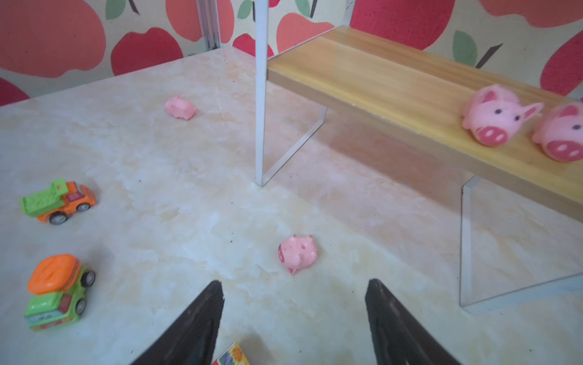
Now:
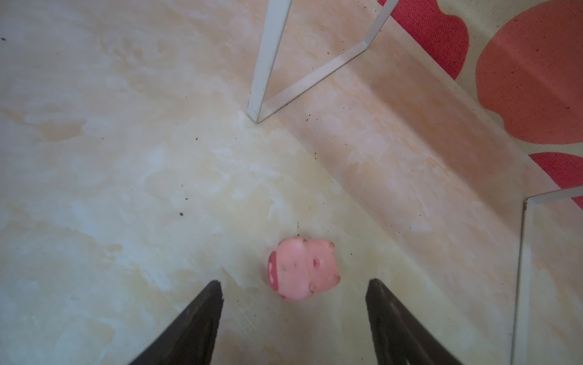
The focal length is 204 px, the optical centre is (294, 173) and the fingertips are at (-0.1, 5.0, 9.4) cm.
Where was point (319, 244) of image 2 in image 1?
[303, 237]
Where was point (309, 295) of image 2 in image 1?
[301, 260]
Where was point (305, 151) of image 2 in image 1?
[292, 194]
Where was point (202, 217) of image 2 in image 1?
[241, 241]
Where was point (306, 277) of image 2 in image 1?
[298, 252]
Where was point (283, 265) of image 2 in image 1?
[284, 248]
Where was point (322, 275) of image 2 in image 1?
[307, 251]
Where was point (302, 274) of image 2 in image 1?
[295, 251]
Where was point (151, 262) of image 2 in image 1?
[221, 267]
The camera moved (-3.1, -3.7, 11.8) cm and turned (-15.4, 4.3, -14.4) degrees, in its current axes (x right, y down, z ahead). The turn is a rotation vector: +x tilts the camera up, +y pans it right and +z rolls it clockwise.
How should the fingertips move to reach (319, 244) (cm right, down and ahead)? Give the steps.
In image 1: (303, 237)
Lens distortion: small
Corrected for the turn = (303, 237) rotated by (15.4, -4.3, 14.4) degrees = (279, 179)
Parallax in y = 179 - 244 = -65 px
Pixels from centre = 179 - 173 = 6 px
Depth = (focal length * move down - pixels from centre * move ahead) / parallax = (204 * (-3.7) - 6 * 11.8) / (-65) = (-754.8 - 70.8) / (-65) = -825.6 / (-65) = 12.7 cm
Right of the camera ~ 1.6 cm
Down from the camera ~ 4.2 cm
Offset = (right, down, depth) - fingertips = (1.6, 4.2, 12.7) - (-0.1, 5.0, 9.4) = (1.7, -0.8, 3.3) cm
Would closing now pinch that exact spot? no
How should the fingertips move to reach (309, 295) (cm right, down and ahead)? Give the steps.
In image 1: (301, 260)
Lens distortion: small
Corrected for the turn = (301, 260) rotated by (15.4, -4.3, 14.4) degrees = (272, 199)
Parallax in y = 199 - 295 = -96 px
Pixels from centre = 199 - 173 = 26 px
Depth = (focal length * move down - pixels from centre * move ahead) / parallax = (204 * (-3.7) - 26 * 11.8) / (-96) = (-754.8 - 306.8) / (-96) = -1061.6 / (-96) = 11.1 cm
Right of the camera ~ 0.8 cm
Down from the camera ~ 6.3 cm
Offset = (right, down, depth) - fingertips = (0.8, 6.3, 11.1) - (-0.1, 5.0, 9.4) = (0.9, 1.3, 1.7) cm
Would closing now pinch that exact spot? maybe
